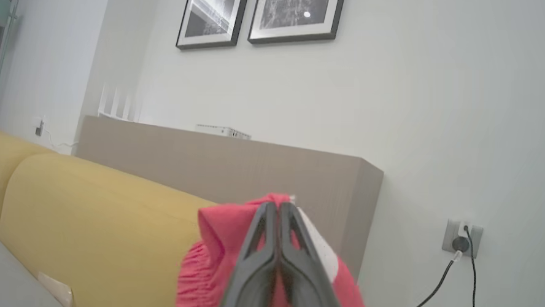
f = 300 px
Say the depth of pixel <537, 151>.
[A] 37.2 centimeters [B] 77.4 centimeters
B
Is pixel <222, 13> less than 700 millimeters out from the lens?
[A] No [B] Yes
A
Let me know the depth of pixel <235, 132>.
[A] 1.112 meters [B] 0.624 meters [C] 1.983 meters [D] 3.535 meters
A
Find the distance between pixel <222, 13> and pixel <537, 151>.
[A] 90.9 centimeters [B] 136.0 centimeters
B
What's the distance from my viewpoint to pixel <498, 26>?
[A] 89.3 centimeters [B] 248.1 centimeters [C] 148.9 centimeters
A
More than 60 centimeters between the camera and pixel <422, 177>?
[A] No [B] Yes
B
